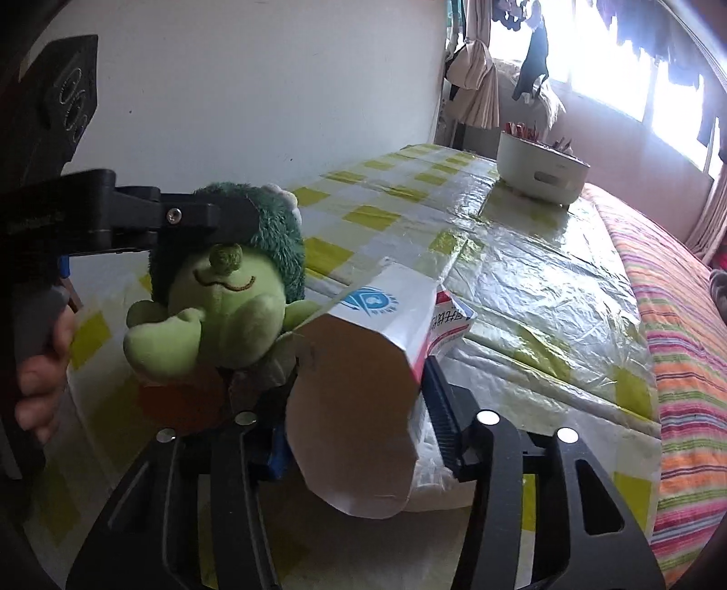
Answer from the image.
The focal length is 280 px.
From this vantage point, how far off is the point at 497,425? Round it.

7 centimetres

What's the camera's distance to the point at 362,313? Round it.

10 centimetres

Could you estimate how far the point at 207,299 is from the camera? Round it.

10 centimetres

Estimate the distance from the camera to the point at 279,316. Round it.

11 centimetres

